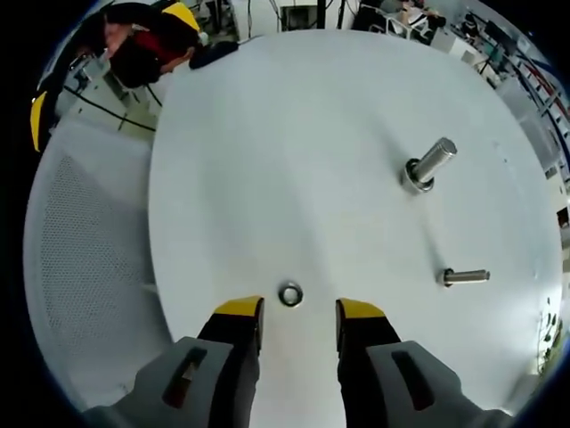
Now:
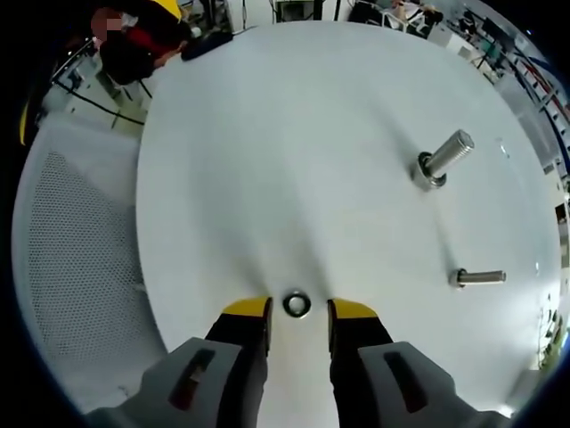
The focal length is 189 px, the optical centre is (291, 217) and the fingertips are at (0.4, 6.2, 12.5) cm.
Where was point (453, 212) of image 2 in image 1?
[442, 215]
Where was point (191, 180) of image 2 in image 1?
[199, 184]
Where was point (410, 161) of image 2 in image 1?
[399, 167]
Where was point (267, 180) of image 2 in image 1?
[269, 184]
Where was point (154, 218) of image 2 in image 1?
[165, 220]
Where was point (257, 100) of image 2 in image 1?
[261, 109]
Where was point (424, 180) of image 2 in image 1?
[411, 185]
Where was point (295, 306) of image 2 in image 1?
[289, 296]
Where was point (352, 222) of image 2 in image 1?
[344, 224]
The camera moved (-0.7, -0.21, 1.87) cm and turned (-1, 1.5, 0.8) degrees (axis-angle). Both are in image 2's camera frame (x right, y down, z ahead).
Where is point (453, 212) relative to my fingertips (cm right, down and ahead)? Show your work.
Match in image 1: (442, 215)
Lens distortion: too large to triangulate
Estimated depth ≈ 13.5 cm
Right of the camera ≈ 15.9 cm
Down from the camera ≈ -0.5 cm
Offset = (right, down, depth) − fingertips = (15.9, -0.5, 13.5) − (0.4, 6.2, 12.5) = (15.5, -6.7, 1.0) cm
Between the fingers? no
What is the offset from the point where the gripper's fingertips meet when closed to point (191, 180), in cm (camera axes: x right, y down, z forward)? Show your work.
Match in image 1: (199, 184)
Lens distortion: too large to triangulate
Estimated depth ≈ 14.9 cm
Right of the camera ≈ -8.9 cm
Down from the camera ≈ -3.3 cm
Offset = (right, down, depth) − fingertips = (-8.9, -3.3, 14.9) − (0.4, 6.2, 12.5) = (-9.3, -9.5, 2.4) cm
Between the fingers? no
